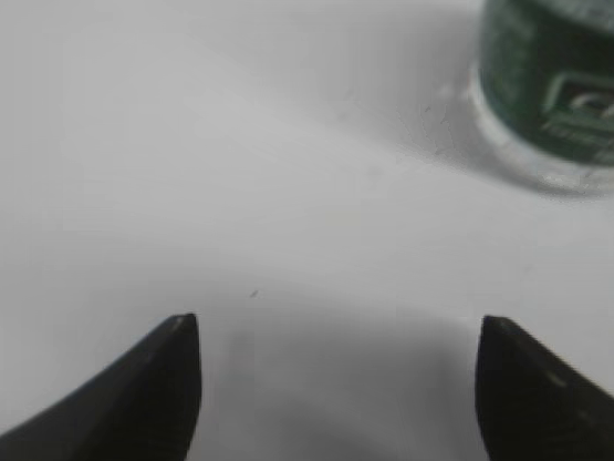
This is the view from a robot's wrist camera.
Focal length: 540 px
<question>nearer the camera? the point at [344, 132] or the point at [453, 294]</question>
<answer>The point at [453, 294]</answer>
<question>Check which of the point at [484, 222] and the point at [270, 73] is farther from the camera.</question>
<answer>The point at [270, 73]</answer>
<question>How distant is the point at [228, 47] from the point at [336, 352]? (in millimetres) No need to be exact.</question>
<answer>122 millimeters</answer>
